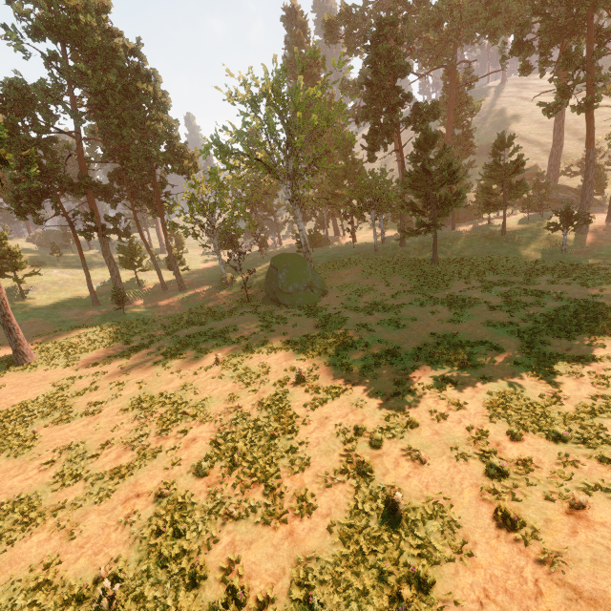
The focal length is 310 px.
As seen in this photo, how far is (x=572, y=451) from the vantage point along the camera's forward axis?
10234 mm

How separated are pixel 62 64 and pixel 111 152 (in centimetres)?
1019

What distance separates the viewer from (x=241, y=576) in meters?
8.29

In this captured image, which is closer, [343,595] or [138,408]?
[343,595]

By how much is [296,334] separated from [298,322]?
271 centimetres

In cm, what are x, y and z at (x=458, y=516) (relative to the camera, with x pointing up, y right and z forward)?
(-614, 447, 891)

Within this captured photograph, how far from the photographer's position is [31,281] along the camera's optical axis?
45.4m

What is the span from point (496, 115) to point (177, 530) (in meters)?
105

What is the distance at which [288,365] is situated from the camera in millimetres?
19219

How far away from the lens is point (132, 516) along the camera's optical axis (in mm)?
10430

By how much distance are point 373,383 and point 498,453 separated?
653 centimetres

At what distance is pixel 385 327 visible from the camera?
76.8ft

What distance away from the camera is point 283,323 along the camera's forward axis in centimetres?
2648

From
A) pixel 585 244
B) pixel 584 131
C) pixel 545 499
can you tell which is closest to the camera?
pixel 545 499

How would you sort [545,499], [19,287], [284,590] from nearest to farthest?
[284,590], [545,499], [19,287]

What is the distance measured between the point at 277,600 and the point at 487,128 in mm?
98807

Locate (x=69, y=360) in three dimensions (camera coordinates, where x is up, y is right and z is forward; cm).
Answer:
(-451, -1940, 2508)

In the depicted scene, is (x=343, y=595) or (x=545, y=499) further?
(x=545, y=499)

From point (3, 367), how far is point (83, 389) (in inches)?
415

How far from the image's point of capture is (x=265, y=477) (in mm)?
11164

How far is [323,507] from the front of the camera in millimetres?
9867

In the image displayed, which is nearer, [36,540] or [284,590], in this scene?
[284,590]

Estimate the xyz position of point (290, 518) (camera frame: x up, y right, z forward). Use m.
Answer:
(-6.74, -0.47, 9.65)
